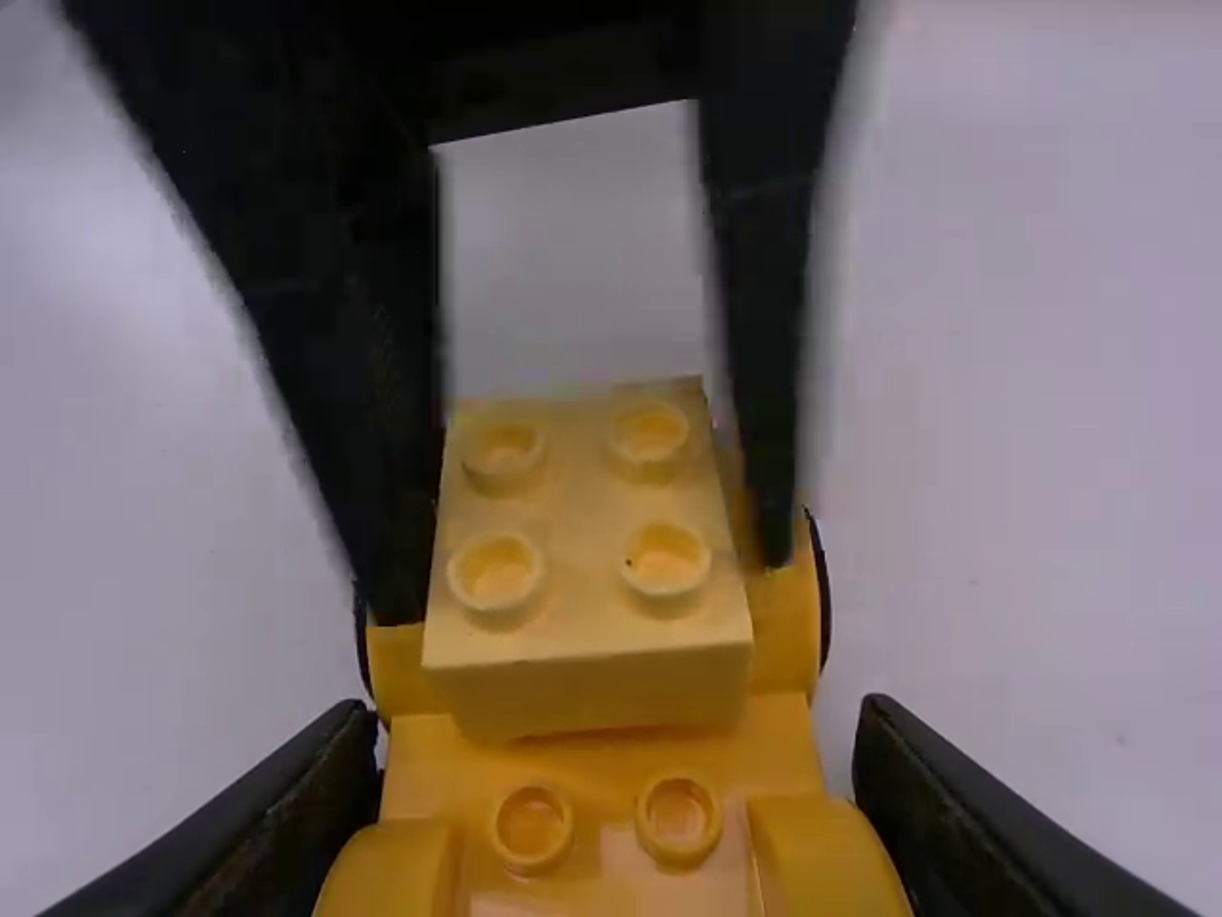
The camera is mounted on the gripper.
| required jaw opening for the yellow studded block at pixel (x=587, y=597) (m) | 0.032 |
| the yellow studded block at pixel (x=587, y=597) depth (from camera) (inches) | 3.0 |
